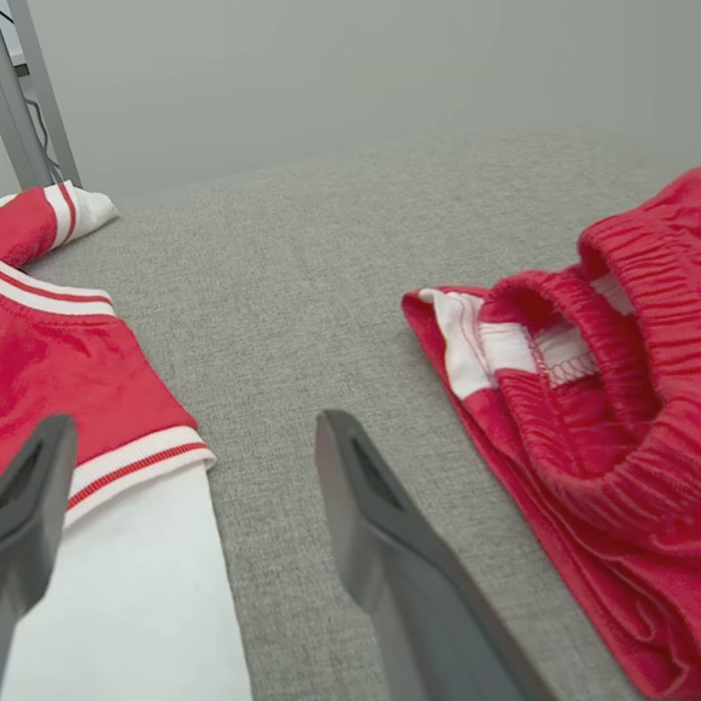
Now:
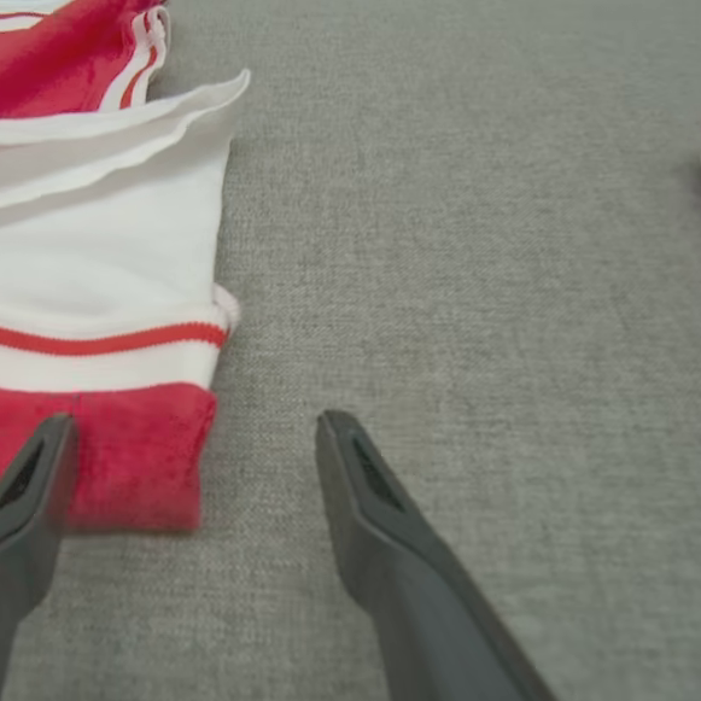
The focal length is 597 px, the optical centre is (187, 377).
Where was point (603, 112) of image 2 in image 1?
[348, 295]
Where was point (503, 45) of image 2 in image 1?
[280, 245]
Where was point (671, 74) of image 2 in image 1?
[400, 249]
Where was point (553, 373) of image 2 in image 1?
[308, 525]
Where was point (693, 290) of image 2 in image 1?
[407, 436]
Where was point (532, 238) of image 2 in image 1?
[294, 415]
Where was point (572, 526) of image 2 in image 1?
[324, 647]
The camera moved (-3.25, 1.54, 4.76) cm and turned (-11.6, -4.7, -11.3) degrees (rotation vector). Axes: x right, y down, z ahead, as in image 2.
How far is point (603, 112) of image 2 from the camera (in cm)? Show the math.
In image 1: (348, 295)
Lens distortion: too large to triangulate
Depth ≈ 18.0 cm
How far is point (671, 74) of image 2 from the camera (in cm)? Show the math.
In image 1: (400, 249)
Lens distortion: too large to triangulate
Depth ≈ 19.6 cm
